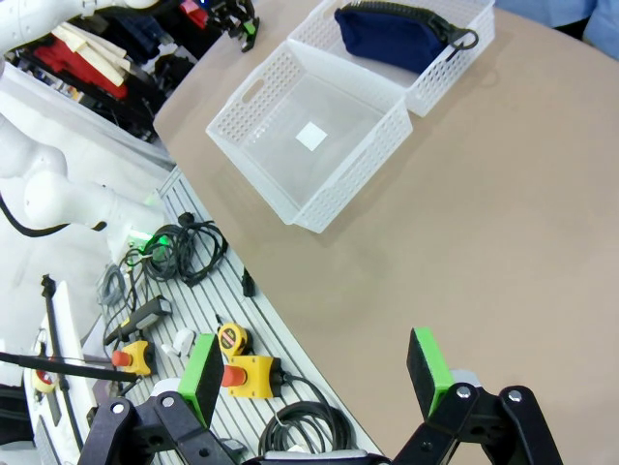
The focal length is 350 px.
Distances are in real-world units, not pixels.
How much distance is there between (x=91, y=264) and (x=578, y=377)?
2296mm

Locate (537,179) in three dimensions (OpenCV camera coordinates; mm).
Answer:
(263, -68, 343)

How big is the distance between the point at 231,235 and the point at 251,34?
0.494 metres

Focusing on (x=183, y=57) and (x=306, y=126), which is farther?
(x=183, y=57)

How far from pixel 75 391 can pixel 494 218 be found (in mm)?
1063

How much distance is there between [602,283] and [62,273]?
2312mm

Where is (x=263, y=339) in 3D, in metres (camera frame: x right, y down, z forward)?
(-0.086, 0.189, 0.641)

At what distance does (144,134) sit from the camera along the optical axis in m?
2.362

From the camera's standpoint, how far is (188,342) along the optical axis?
2.312ft

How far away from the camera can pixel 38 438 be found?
0.839 m

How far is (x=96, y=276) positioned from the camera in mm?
1942

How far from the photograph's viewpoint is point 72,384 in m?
0.789

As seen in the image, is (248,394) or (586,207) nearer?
(586,207)

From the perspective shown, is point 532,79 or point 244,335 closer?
point 532,79

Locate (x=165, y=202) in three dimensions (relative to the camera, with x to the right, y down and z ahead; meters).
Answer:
(-0.410, -0.103, 0.947)

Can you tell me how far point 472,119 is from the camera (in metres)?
0.407

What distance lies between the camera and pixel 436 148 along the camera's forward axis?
1.390 ft

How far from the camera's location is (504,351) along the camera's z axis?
314 mm

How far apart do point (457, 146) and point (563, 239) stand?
6.90 inches

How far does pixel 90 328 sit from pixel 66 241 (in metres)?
0.679

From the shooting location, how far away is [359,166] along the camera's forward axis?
1.387 ft

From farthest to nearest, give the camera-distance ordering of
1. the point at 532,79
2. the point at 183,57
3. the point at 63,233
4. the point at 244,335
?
the point at 183,57
the point at 63,233
the point at 244,335
the point at 532,79

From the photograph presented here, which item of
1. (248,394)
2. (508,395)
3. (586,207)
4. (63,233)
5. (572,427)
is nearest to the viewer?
(508,395)
